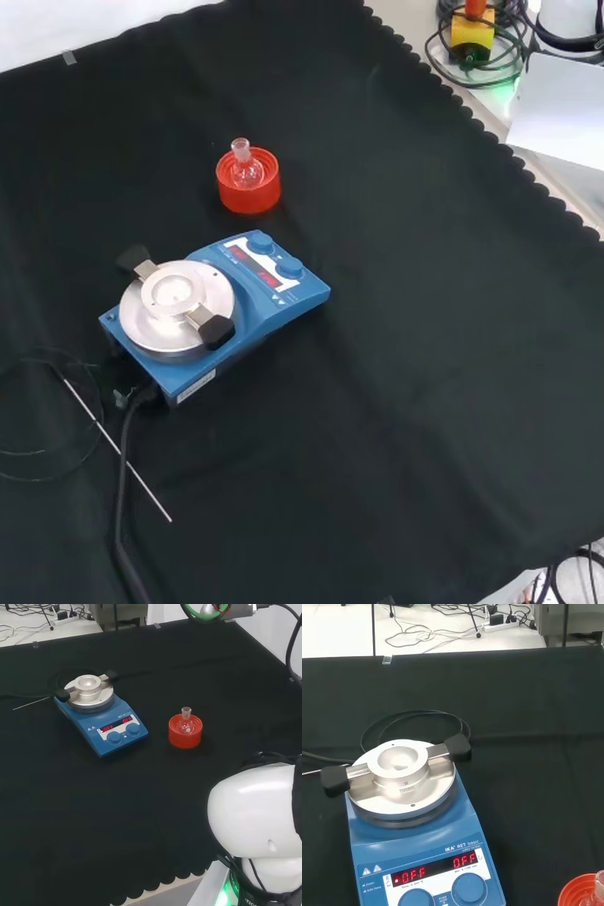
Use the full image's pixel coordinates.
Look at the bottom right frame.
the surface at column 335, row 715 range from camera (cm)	89.2
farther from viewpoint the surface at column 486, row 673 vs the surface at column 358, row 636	surface at column 358, row 636
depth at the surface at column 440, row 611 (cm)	307.5
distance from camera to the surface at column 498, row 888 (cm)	53.6
